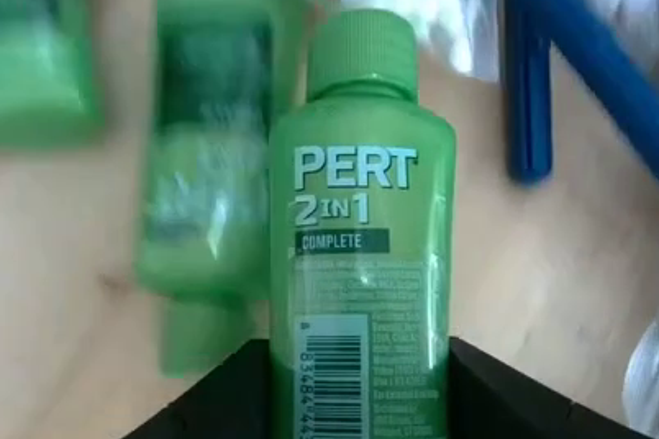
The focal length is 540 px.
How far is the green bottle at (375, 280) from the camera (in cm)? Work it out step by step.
Real span ≈ 3.1 cm
Endpoints: (271, 280), (449, 280)
Span in pixels = 449 − 271 = 178 px
Depth = focal length × real span / span in pixels = 540 × 3.1 / 178 = 9.4 cm
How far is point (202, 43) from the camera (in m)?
0.12
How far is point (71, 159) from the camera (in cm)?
13.8
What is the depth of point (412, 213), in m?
0.09
